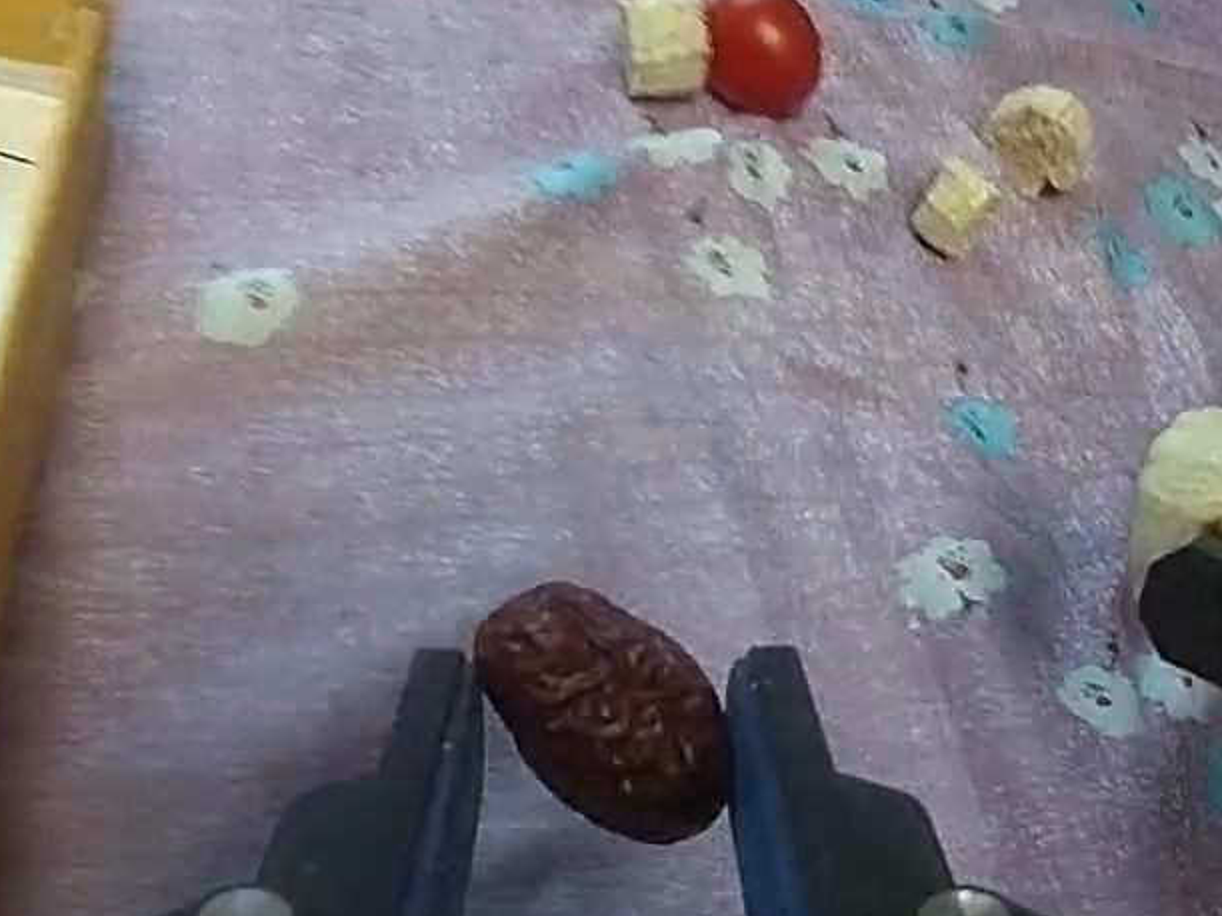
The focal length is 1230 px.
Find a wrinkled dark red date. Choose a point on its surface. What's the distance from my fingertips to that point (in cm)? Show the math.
Where the fingertips would meet: at (593, 686), depth ≈ 13.1 cm
Wrinkled dark red date: at (611, 707), depth ≈ 11.3 cm
Ahead = object depth - fingertip depth = 11.3 - 13.1 = -1.8 cm
Right of the fingertips ≈ 0.2 cm
Down from the fingertips ≈ -0.3 cm
Distance = sqrt(ahead^2 + right^2 + down^2) = sqrt((-1.8)^2 + 0.2^2 + (-0.3)^2) = 1.8 cm
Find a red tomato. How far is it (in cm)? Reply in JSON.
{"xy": [767, 57], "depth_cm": 27.6}
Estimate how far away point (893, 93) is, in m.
0.310
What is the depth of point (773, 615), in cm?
21.5
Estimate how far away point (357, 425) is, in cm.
21.1
